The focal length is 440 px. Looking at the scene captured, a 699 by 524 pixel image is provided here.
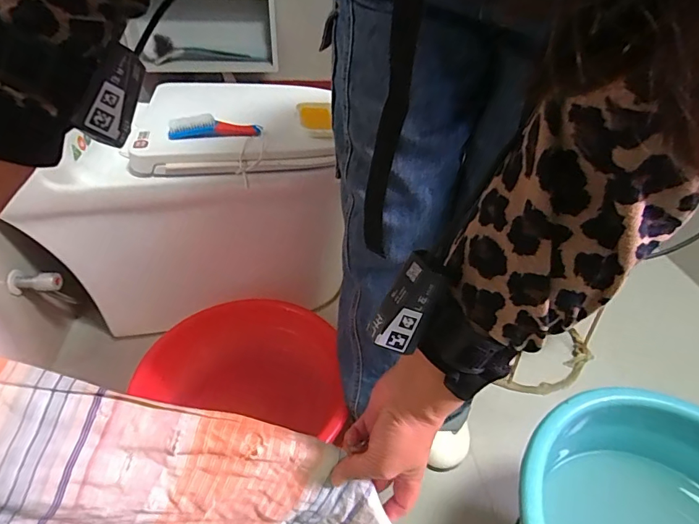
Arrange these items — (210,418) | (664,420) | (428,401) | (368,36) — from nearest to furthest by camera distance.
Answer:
(428,401), (210,418), (368,36), (664,420)

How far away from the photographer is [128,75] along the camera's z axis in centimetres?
31.9

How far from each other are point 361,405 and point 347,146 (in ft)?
1.277

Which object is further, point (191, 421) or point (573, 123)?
point (191, 421)

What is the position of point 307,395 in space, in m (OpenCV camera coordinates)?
(-0.079, 0.252, 0.828)

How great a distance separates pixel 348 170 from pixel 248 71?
1.181 m

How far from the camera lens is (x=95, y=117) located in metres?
0.313

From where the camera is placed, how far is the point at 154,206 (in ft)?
2.484

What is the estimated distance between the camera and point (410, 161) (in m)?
0.480

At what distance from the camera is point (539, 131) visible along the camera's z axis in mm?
238

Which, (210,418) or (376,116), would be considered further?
(376,116)

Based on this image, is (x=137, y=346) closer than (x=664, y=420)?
No

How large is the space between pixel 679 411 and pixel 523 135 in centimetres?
47.4

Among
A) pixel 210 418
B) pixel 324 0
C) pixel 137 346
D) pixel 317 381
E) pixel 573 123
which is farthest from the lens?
pixel 324 0

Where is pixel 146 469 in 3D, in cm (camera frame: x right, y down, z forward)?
(-16.0, 16.4, 34.7)

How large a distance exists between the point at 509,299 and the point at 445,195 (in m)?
0.264

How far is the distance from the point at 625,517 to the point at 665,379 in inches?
38.42

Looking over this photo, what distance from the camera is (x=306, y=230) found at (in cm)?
91.1

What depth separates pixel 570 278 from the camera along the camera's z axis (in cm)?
24.9

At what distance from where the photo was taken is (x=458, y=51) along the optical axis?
1.483ft

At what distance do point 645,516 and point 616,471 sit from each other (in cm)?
5.7

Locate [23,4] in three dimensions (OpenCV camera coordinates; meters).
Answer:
(-0.206, -0.163, 0.278)

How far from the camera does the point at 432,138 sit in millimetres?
472
